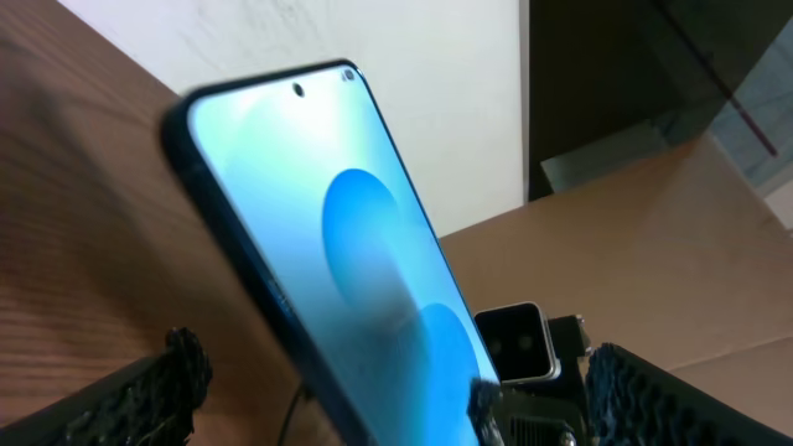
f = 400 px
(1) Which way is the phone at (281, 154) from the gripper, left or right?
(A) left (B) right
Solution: A
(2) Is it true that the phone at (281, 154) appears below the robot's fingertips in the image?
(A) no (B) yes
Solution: A
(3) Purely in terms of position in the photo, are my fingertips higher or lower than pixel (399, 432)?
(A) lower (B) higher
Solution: B
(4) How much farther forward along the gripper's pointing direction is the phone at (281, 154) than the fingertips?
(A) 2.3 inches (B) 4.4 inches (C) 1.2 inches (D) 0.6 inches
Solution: D
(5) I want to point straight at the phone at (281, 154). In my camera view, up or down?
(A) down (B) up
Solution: B
